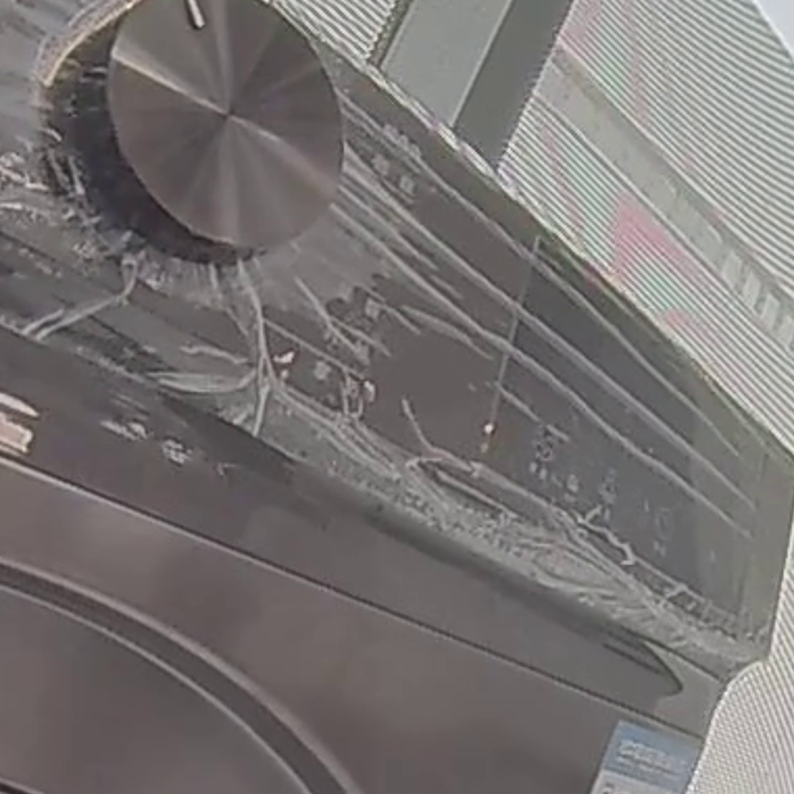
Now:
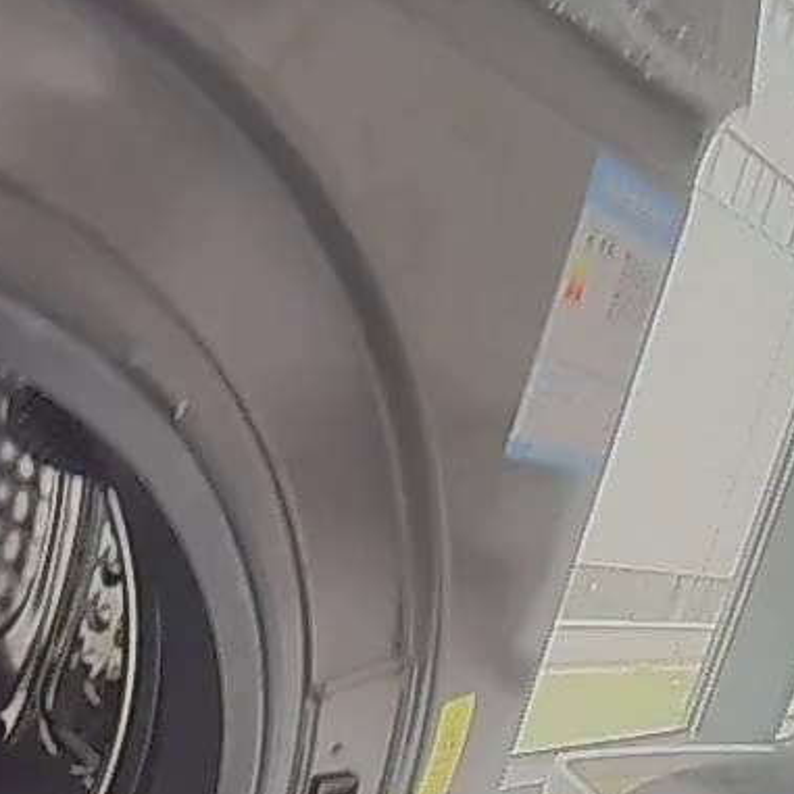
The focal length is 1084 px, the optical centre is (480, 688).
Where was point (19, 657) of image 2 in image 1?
out of view
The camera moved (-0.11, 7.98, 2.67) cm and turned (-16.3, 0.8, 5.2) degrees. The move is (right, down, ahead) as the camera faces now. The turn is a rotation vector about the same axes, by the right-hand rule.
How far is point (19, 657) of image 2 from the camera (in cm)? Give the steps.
In image 1: out of view, so can't triangulate
Depth by eye ~ 60.4 cm
